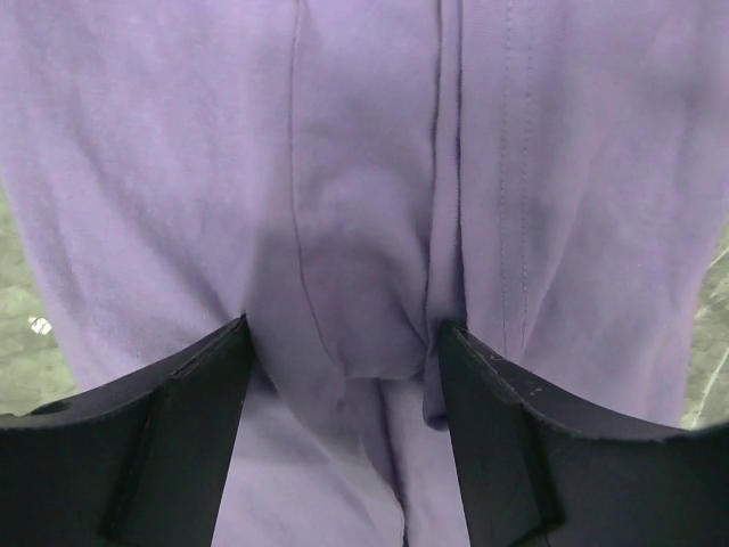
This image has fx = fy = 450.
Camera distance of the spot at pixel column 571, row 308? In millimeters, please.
153 millimeters.
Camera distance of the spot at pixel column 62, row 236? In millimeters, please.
137 millimeters.
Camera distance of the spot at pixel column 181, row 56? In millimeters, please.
122 millimeters.
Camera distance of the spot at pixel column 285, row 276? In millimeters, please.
142 millimeters.
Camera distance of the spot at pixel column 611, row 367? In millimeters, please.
160 millimeters.
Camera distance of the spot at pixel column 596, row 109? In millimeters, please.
130 millimeters.
